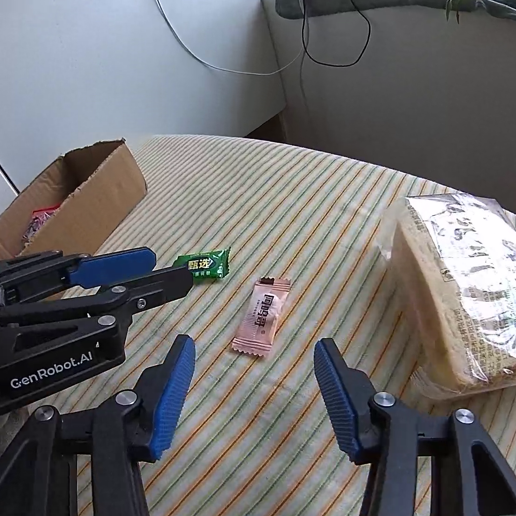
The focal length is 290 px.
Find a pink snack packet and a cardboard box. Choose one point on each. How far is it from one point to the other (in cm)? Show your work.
Pink snack packet: pixel (256, 332), depth ≈ 15.6 cm
Cardboard box: pixel (98, 182), depth ≈ 22.2 cm
Difference in the image plane ≈ 17.8 cm
Depth difference = 22.2 − 15.6 = 6.6 cm
Total distance = √(difference in the image plane² + depth difference²) = √(17.8² + 6.6²) = 19.0 cm
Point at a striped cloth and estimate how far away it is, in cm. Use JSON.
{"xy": [253, 494], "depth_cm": 10.3}
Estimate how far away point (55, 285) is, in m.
0.143
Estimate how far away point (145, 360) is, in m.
0.163
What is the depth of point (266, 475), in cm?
10.9
